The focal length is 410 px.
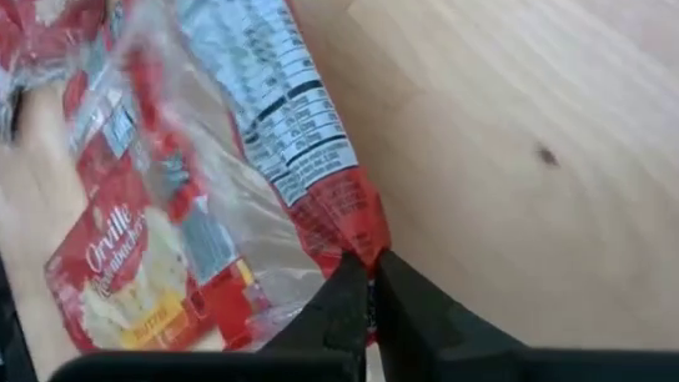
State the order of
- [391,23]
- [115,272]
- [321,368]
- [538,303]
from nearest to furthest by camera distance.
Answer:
1. [321,368]
2. [538,303]
3. [391,23]
4. [115,272]

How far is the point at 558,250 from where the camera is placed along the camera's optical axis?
116 mm

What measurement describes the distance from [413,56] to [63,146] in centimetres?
27.1

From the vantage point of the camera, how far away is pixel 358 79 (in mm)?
152

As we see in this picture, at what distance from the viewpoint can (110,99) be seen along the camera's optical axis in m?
0.222

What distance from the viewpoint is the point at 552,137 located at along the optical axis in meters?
0.117

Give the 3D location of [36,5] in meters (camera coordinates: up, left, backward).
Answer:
(0.129, 0.211, -0.271)

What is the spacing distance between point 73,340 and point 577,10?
0.309 meters

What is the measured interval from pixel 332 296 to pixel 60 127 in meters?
0.302

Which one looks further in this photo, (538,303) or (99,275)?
(99,275)

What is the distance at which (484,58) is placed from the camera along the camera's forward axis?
0.127 metres

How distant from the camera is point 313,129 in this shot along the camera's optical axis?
0.373 feet

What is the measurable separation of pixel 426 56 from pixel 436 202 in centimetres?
4.9

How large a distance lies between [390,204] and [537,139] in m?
0.051

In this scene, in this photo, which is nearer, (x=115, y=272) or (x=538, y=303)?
(x=538, y=303)

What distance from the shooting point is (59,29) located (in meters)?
0.257

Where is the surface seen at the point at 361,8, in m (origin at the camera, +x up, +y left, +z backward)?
(0.068, -0.008, -0.152)

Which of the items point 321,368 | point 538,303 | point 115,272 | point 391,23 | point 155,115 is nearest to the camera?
point 321,368

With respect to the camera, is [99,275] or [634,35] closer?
[634,35]

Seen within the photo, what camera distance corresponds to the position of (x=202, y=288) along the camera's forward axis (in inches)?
6.81

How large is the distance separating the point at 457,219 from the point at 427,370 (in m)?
0.078

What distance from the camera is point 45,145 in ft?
0.993

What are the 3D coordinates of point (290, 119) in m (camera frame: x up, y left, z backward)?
(0.021, 0.015, -0.119)
